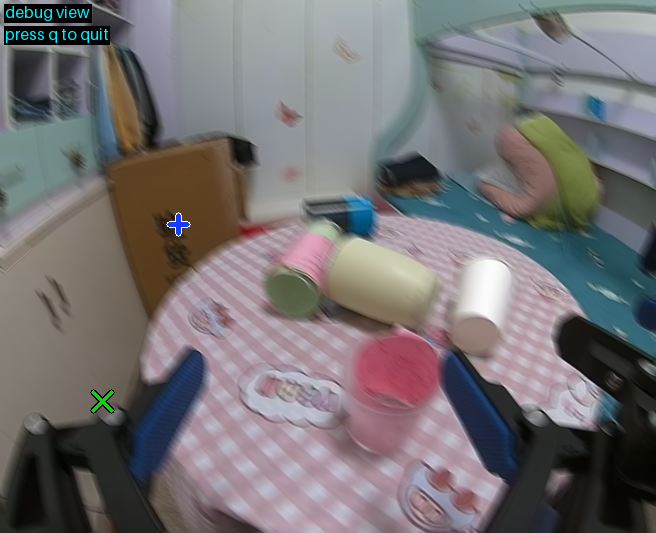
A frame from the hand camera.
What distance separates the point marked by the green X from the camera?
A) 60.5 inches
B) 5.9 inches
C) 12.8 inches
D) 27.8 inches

D) 27.8 inches

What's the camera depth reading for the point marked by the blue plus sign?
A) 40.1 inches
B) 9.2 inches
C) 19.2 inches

A) 40.1 inches

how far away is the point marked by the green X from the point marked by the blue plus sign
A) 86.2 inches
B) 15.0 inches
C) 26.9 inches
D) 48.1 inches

C) 26.9 inches

